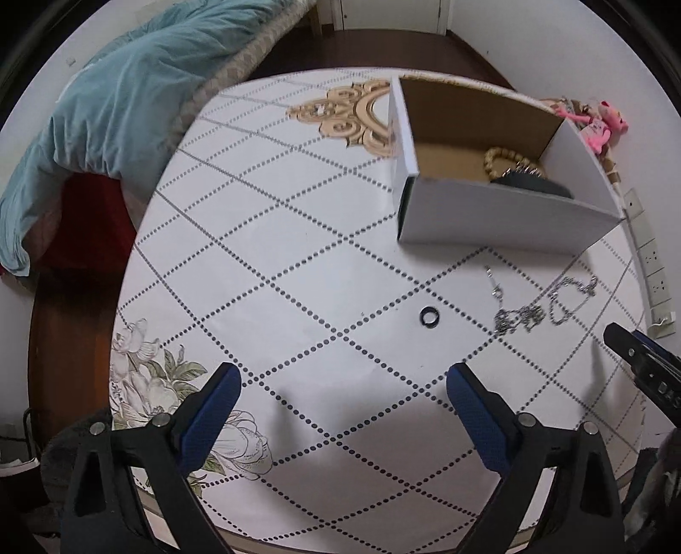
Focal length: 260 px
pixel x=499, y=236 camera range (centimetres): 16.0
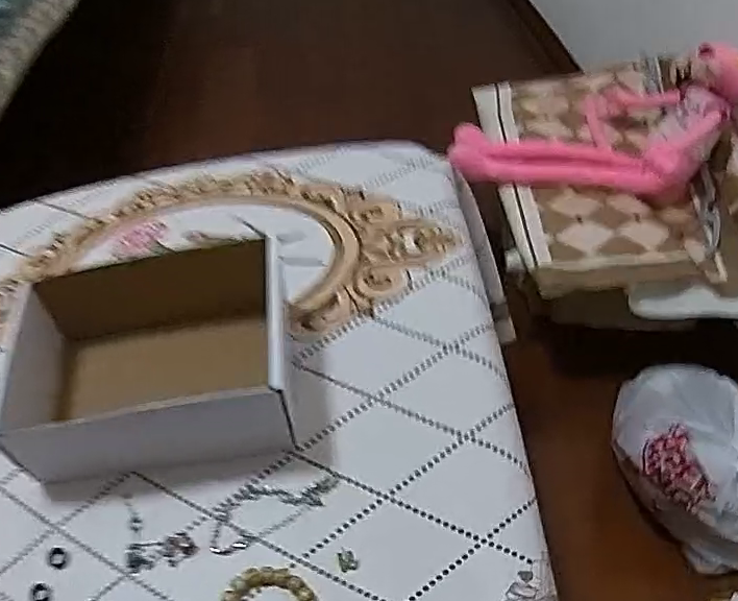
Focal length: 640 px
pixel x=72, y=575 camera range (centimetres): 33.9
